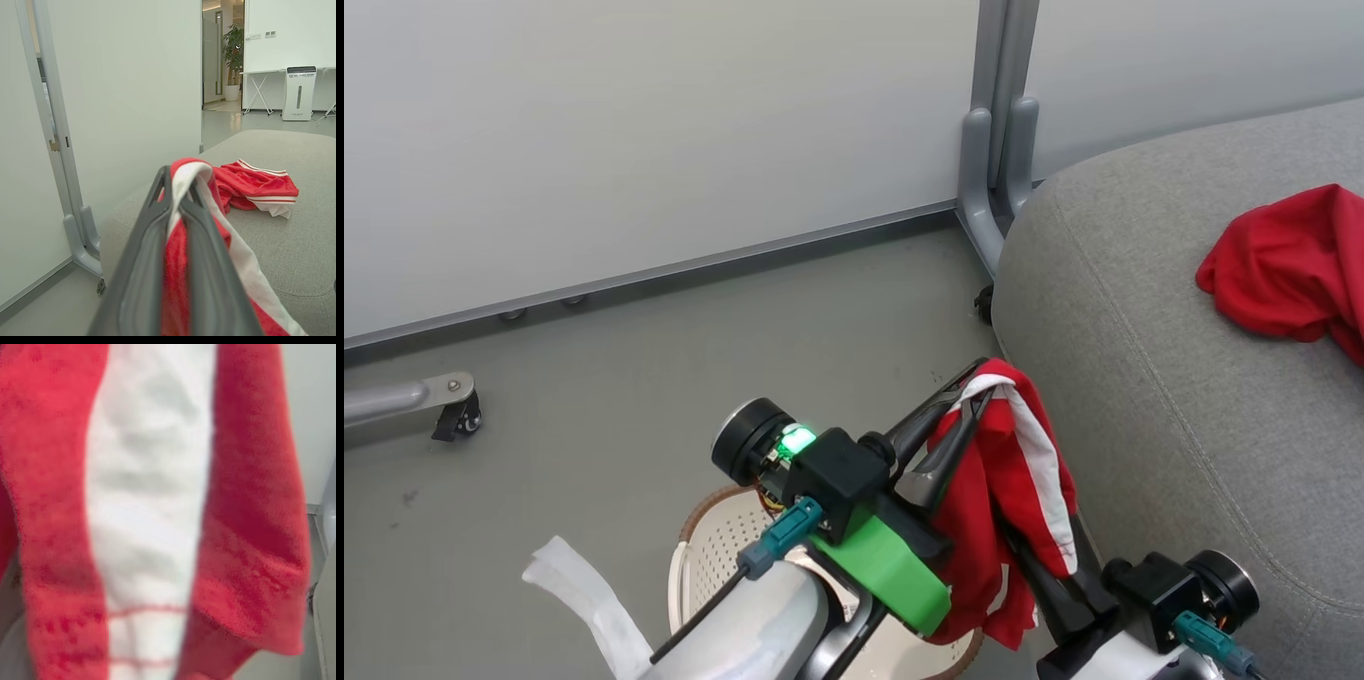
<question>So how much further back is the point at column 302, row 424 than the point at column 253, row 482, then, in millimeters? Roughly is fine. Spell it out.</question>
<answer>Six hundred eighty-seven millimetres</answer>
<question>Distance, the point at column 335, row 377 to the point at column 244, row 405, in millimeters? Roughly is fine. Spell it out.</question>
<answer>Seven hundred five millimetres</answer>
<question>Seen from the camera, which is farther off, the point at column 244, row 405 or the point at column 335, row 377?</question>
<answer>The point at column 335, row 377</answer>
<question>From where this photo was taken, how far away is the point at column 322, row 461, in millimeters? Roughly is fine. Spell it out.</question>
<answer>Eight hundred twelve millimetres</answer>
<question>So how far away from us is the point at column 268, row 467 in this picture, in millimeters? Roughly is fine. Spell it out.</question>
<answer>Ninety-six millimetres</answer>
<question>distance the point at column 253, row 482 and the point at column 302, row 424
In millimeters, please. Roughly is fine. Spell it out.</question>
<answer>Seven hundred twenty-three millimetres</answer>
